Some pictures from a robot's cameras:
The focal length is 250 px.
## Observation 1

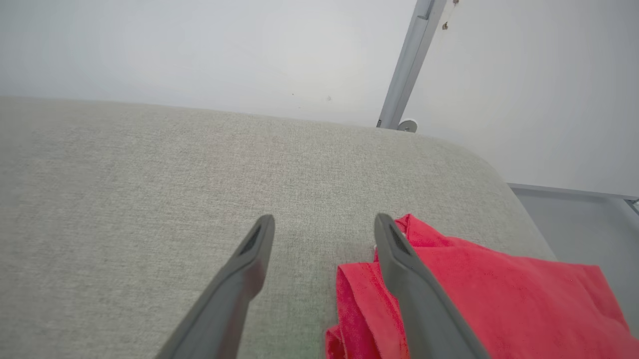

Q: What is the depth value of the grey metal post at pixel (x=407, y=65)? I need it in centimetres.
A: That's 43.4 cm.
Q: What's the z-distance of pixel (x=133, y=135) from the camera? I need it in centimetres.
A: Estimated at 23.4 cm.
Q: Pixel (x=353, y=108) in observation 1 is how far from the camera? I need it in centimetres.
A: I'd say 48.7 cm.
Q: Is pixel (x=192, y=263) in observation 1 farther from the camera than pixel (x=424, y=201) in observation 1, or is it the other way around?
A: It's pixel (x=424, y=201) in observation 1.
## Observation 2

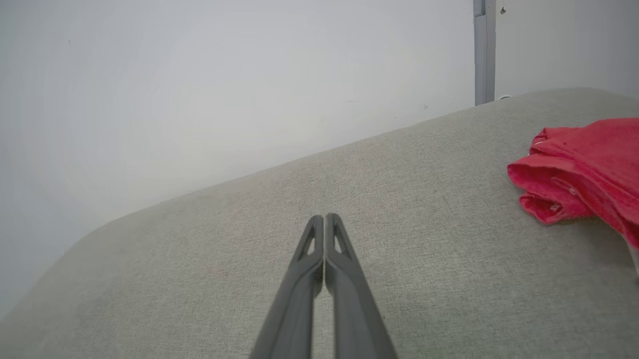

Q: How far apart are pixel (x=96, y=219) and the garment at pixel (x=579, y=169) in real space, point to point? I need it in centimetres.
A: Roughly 110.3 cm in a straight line.
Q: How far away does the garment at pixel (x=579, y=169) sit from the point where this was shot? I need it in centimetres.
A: About 15.8 cm from the camera.
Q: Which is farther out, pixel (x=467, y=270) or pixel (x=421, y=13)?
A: It's pixel (x=421, y=13).
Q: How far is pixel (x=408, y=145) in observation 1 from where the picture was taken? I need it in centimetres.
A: 31.4 cm or so.
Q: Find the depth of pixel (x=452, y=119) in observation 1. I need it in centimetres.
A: 52.4 cm.
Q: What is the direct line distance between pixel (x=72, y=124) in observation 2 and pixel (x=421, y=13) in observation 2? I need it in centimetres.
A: Close to 84.1 cm.
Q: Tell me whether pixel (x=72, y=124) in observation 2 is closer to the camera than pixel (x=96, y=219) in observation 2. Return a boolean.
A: True
